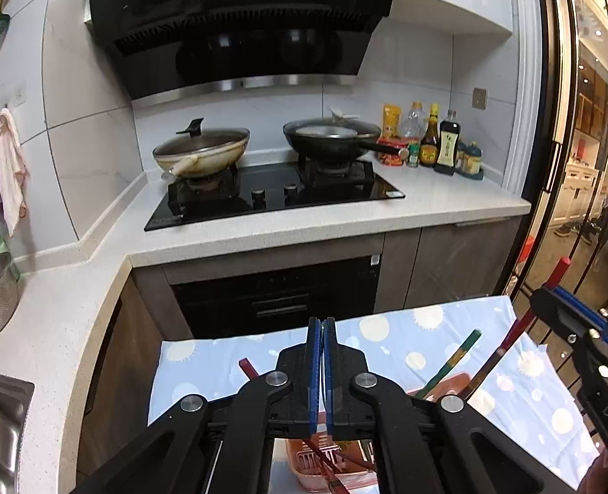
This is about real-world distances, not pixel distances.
For the log: distance between pixel (481, 166) and pixel (218, 119)?
1.12 m
For the log: distance between pixel (448, 276) and pixel (419, 376)?
0.61 m
For the log: distance between pixel (371, 257) and pixel (229, 317)?
0.45 m
Tell me the depth offset from pixel (457, 335) to pixel (481, 166).
0.56 m
